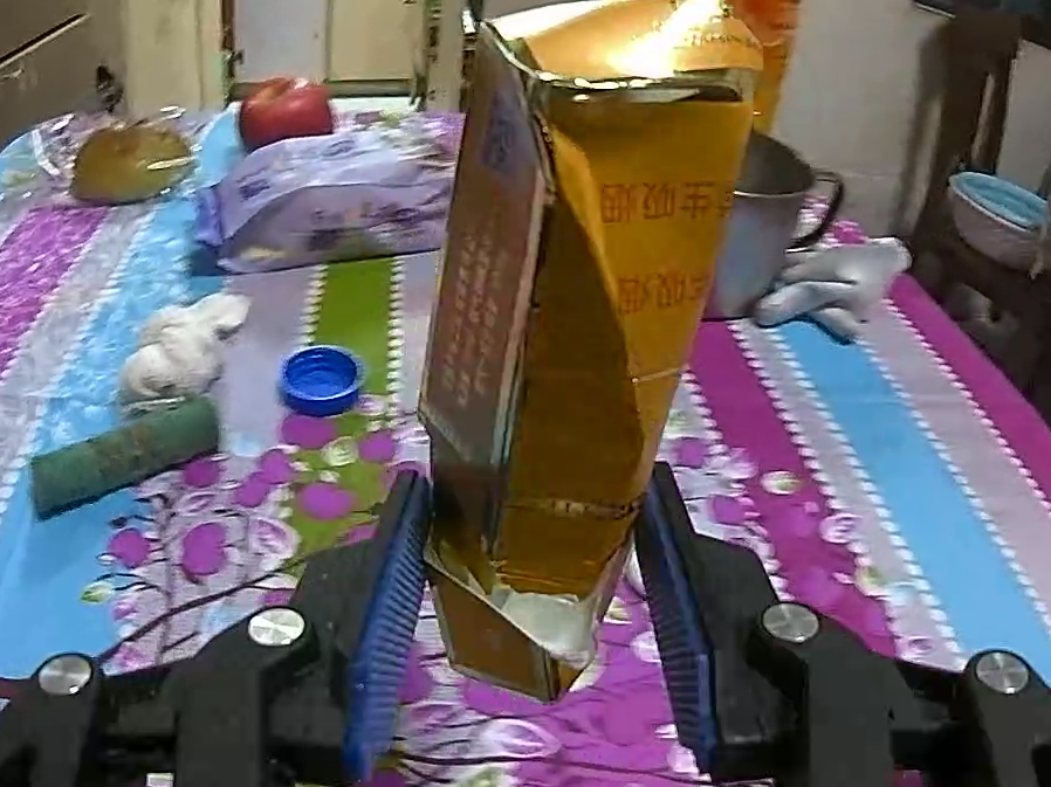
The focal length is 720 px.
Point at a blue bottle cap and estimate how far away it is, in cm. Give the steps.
Pixel: (320, 378)
Endpoints: (277, 381), (362, 381)
Apparent size = 362 - 277 = 85 px
True size ≈ 4.1 cm
Depth = focal length · true size / apparent size = 720 · 4.1 / 85 = 34.7 cm
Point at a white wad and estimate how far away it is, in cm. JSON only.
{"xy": [178, 346], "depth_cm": 29.7}
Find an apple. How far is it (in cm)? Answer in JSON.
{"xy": [287, 108], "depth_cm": 49.7}
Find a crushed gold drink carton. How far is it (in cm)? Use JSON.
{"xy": [586, 294], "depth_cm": 7.8}
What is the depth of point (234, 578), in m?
0.24
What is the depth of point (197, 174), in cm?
50.9
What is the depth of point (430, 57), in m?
1.83
